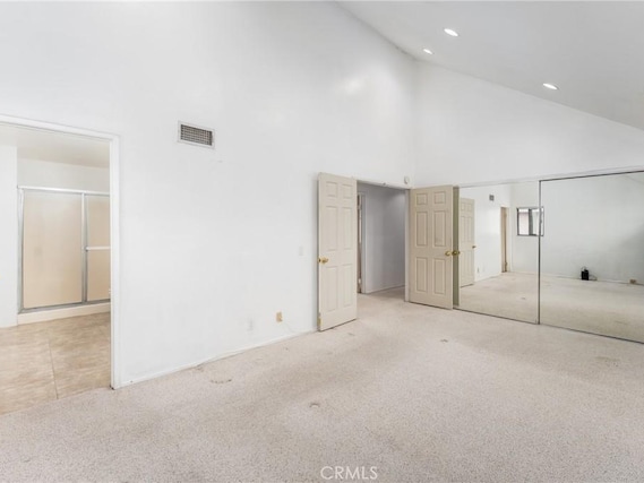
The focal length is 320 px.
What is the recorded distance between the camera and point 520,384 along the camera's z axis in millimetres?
2734

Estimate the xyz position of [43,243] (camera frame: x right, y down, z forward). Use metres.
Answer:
(-4.28, 0.03, 5.17)

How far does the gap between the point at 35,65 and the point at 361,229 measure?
17.8 ft

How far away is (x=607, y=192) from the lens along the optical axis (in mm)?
4012

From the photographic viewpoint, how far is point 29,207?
5.08m

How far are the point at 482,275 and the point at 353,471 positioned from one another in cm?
453

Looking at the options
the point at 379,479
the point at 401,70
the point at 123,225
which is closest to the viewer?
the point at 379,479

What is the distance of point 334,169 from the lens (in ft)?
14.8

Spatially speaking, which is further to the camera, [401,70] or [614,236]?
[401,70]

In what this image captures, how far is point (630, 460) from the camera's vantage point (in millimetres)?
1800

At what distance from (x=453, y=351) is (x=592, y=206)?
110 inches

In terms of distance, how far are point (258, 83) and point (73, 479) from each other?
3.61 m

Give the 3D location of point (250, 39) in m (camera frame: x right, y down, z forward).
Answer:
(-0.77, -2.20, 3.55)

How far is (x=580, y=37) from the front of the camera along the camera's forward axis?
6.93 ft

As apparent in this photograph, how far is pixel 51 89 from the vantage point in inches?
97.1

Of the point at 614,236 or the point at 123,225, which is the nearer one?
the point at 123,225

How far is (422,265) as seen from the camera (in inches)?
224

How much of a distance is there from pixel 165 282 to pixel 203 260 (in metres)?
0.39

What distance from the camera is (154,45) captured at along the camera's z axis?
2.91 metres

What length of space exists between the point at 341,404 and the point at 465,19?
3.41 metres

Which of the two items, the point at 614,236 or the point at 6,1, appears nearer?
the point at 6,1

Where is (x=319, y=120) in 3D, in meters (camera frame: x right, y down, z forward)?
(-0.02, -1.61, 4.29)

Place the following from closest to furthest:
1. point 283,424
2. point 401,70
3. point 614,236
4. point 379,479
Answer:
point 379,479 → point 283,424 → point 614,236 → point 401,70
